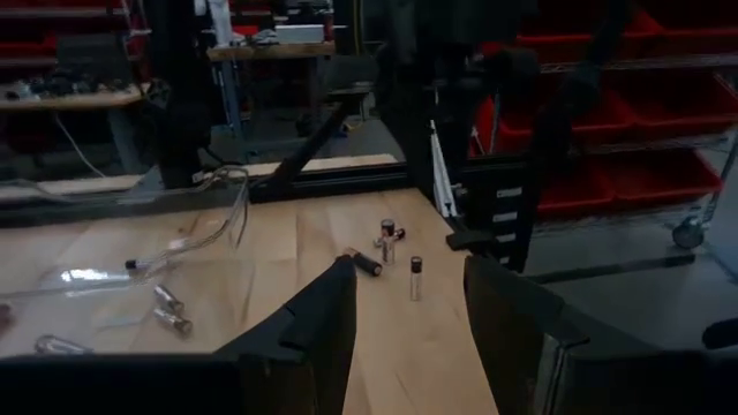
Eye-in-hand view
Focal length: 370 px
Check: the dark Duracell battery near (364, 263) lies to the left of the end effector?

yes

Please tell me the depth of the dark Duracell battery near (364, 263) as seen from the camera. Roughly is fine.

Estimated at 396 millimeters.

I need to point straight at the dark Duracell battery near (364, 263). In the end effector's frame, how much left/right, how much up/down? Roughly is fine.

Move the gripper 18 millimeters to the left and 132 millimeters down.

